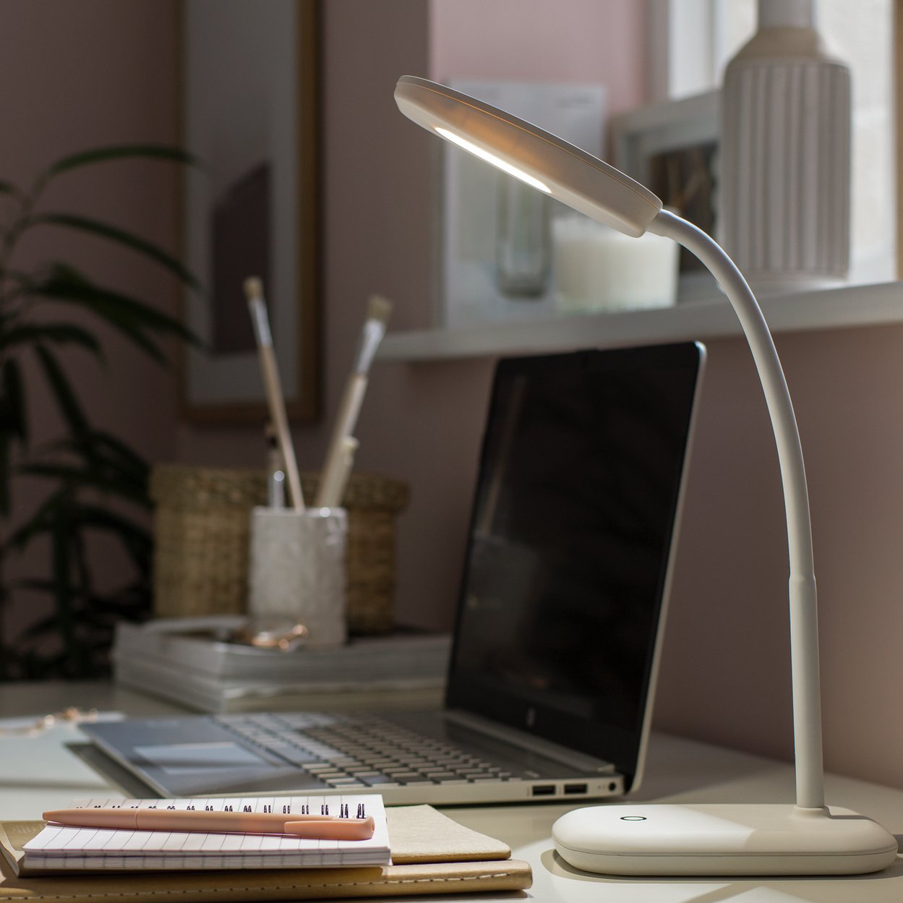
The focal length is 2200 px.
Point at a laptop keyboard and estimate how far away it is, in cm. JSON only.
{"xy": [365, 752], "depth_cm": 113.4}
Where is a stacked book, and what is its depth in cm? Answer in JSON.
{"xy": [276, 671], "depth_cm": 134.3}
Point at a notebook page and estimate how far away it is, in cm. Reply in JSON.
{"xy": [210, 842], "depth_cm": 90.4}
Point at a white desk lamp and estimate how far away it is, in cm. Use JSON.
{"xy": [690, 826], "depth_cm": 95.6}
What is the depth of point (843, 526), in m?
1.18
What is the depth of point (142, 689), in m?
1.45
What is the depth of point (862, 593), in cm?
117.1
